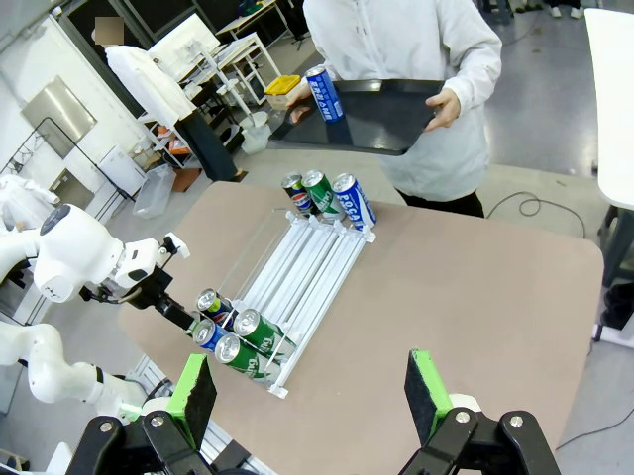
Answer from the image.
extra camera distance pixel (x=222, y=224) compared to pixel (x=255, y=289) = 22.9 centimetres
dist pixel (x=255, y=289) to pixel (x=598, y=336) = 132.3 centimetres
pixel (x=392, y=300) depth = 64.3 centimetres
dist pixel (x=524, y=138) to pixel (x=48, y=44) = 471.0 centimetres
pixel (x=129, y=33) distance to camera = 342.0 centimetres
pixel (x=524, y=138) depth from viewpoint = 187.1 centimetres
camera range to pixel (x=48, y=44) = 277.9 centimetres
